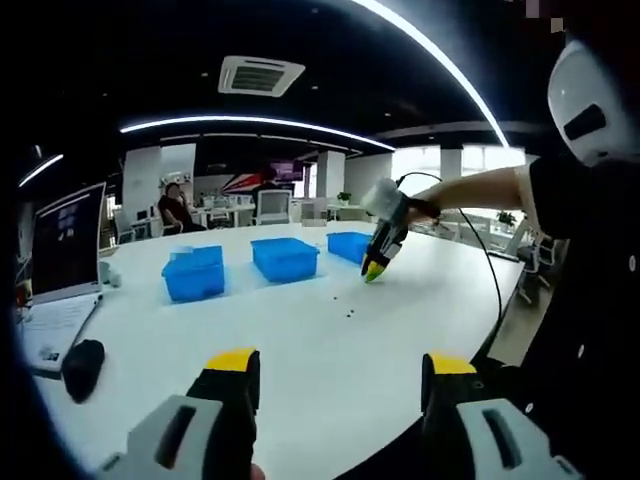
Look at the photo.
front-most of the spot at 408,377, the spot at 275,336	the spot at 408,377
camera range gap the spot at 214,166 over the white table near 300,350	3.70 m
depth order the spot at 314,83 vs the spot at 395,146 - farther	the spot at 395,146
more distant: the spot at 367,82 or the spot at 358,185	the spot at 358,185
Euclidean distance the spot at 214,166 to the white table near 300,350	5.11 m
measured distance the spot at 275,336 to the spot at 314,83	3.18 m
